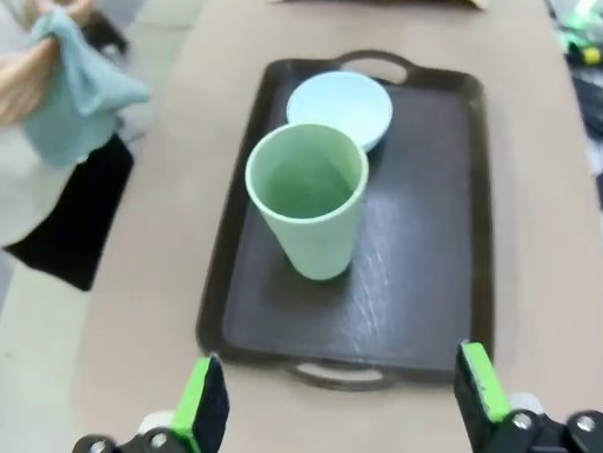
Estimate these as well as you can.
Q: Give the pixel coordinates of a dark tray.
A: column 420, row 287
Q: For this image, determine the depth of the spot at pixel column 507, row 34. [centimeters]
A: Approx. 56.9 centimeters
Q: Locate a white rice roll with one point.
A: No white rice roll visible
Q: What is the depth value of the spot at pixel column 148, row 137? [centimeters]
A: Approx. 53.8 centimeters
